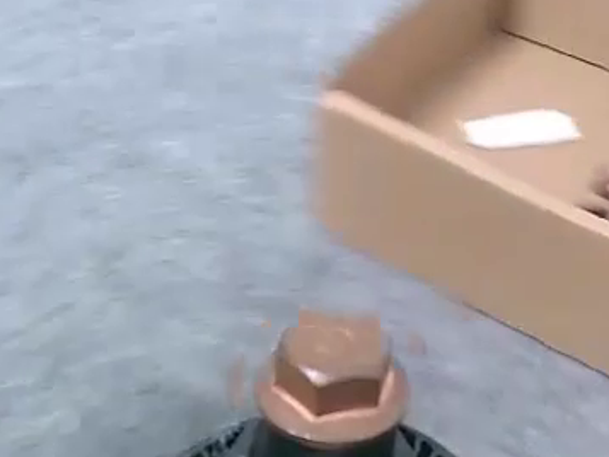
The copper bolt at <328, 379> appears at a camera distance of 106 millimeters.
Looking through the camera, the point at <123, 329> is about 294 millimeters away.
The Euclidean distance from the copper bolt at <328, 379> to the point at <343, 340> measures 9 millimeters.
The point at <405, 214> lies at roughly 296 millimeters from the camera.
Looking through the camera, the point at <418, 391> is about 279 millimeters away.
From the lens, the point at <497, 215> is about 266 millimeters away.
